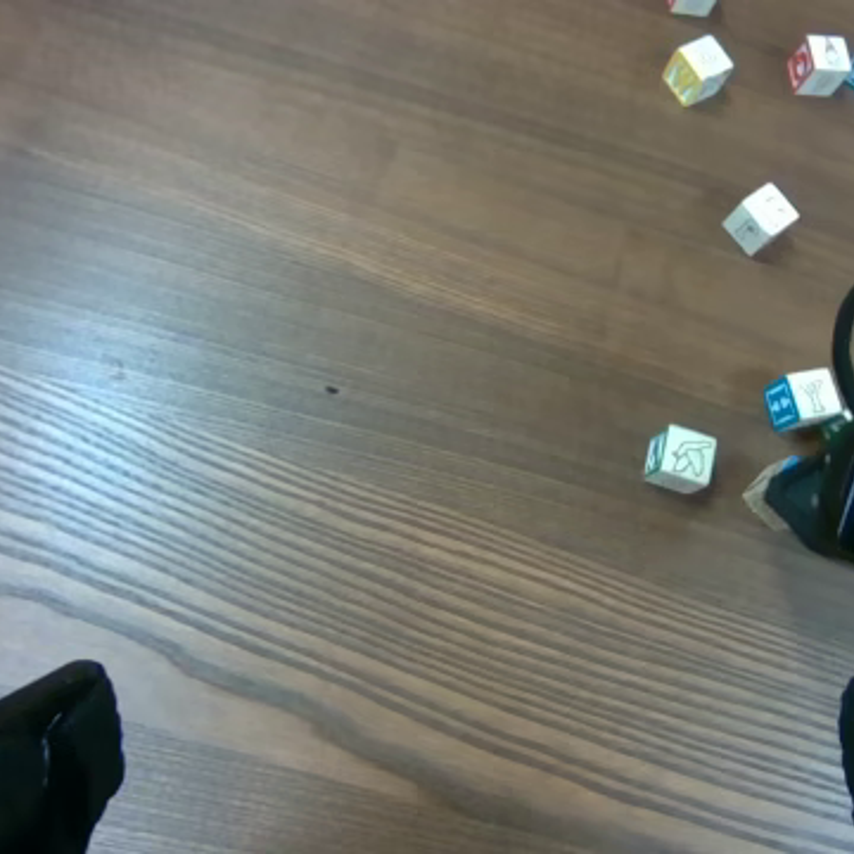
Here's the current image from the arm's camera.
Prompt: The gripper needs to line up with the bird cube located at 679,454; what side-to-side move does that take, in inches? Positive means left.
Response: -4.1

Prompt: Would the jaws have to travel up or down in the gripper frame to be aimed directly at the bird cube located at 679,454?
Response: down

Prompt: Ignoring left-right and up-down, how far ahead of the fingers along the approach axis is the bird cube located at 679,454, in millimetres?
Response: 318

